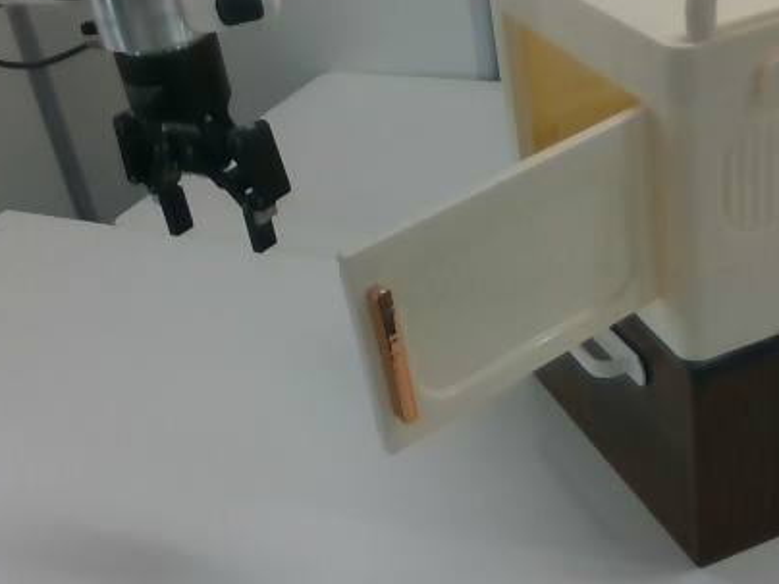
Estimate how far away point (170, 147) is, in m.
0.888
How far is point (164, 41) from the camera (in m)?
0.813
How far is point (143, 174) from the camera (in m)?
0.941
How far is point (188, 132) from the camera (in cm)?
87.8
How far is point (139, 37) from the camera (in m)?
0.810
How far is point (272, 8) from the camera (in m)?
0.832
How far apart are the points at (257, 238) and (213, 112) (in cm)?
10.2
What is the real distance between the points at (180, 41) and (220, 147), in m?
0.082
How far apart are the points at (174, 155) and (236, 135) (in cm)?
7.8
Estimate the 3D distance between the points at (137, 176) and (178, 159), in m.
0.057
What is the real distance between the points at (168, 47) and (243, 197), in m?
0.121
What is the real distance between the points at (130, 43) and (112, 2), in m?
0.029
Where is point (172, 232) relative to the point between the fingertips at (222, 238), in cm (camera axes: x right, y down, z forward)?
-4.4, -0.6, 1.4
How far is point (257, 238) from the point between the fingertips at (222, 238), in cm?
5.2
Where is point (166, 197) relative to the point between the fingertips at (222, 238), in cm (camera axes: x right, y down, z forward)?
-4.5, -3.3, 0.0
